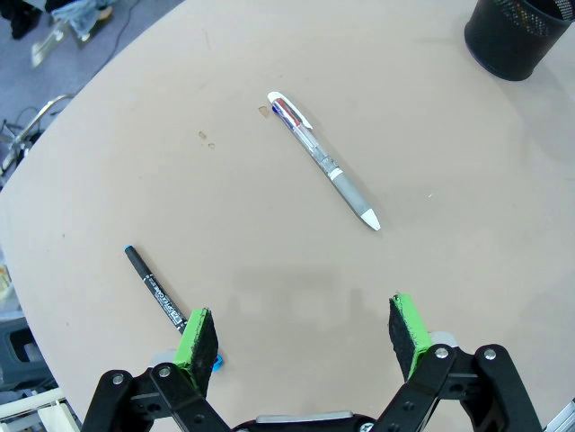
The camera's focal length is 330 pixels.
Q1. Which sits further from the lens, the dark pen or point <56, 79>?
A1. Point <56, 79>

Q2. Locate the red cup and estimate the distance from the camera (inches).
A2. Not in this picture

